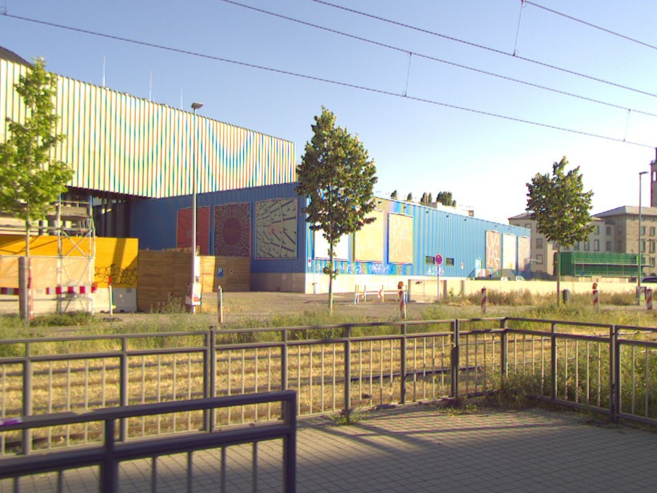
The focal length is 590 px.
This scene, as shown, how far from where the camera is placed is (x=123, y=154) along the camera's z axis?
54.8 meters

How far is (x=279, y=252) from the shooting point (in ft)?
150

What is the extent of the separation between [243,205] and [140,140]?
14.9 metres

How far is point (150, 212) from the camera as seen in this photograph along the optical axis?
184 feet

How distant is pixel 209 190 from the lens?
5104 centimetres

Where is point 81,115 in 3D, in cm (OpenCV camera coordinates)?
(-2127, -1079, 5159)

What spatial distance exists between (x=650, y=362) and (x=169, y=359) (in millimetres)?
7176

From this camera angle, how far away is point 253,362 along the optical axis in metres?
9.99

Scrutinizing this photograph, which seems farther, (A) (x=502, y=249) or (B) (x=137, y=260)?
(A) (x=502, y=249)

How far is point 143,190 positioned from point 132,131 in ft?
19.5

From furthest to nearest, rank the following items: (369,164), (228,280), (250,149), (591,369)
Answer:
(250,149) → (228,280) → (369,164) → (591,369)

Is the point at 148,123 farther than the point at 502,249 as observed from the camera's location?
No

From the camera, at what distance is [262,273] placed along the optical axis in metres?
46.6

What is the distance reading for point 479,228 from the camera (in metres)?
70.4

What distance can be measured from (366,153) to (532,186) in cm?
877

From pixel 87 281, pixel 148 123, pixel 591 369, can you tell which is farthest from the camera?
pixel 148 123

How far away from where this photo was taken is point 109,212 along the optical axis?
5802 centimetres

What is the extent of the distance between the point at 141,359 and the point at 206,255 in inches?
1316

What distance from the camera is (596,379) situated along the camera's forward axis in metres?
6.34

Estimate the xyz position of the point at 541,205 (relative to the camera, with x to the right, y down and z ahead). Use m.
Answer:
(7.96, -1.49, 22.23)

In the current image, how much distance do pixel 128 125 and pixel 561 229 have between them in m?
44.1

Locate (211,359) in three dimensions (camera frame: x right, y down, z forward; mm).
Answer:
(-2042, 1897, 10328)

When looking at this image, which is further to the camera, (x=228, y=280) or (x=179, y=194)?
(x=179, y=194)
